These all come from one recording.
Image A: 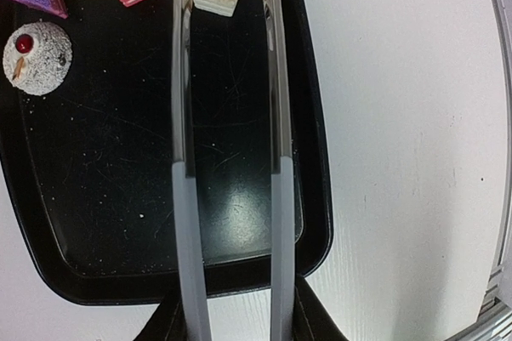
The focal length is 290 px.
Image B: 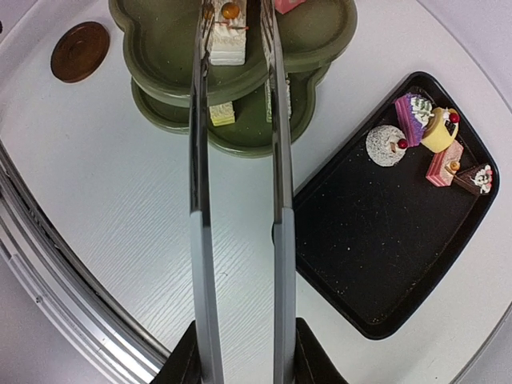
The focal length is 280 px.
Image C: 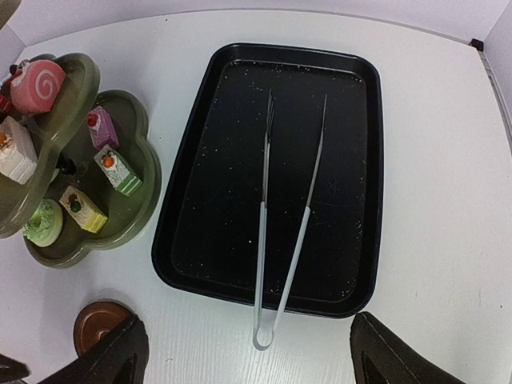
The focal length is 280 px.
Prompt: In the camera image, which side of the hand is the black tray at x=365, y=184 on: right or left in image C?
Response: right

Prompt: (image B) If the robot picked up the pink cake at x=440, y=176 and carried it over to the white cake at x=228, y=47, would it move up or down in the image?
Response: up

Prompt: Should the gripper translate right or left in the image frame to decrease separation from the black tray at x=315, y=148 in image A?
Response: right

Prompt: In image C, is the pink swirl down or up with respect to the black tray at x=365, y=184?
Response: up

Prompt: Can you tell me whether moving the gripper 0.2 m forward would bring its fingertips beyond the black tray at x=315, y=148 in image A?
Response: Yes

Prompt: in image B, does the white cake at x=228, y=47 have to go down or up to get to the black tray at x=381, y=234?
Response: down

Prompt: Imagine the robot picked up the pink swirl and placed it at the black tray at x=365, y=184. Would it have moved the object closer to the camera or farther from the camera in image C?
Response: farther

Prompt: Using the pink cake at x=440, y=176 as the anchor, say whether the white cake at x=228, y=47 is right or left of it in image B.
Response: left

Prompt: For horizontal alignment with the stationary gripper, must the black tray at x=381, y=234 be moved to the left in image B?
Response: Yes

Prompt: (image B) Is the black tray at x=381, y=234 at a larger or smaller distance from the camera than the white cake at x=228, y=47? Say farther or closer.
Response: farther

